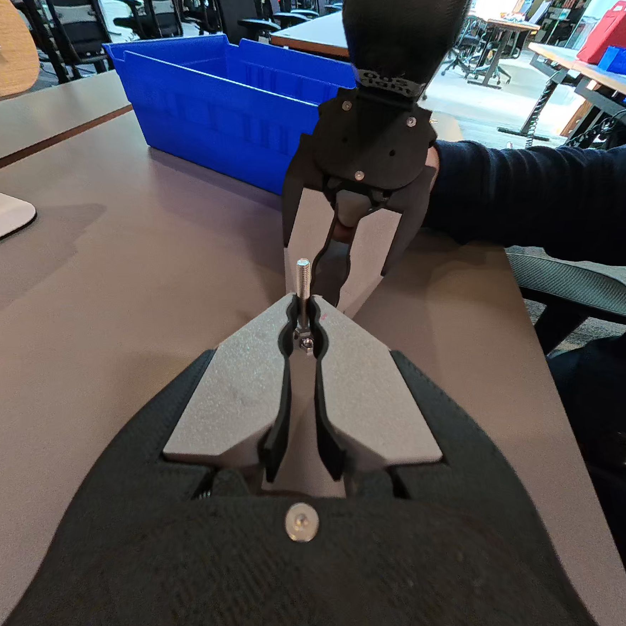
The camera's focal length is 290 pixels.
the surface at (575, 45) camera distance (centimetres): 414
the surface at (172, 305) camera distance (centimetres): 22
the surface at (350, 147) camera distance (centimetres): 18
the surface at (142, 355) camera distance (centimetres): 19
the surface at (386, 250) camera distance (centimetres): 19
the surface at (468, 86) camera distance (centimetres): 467
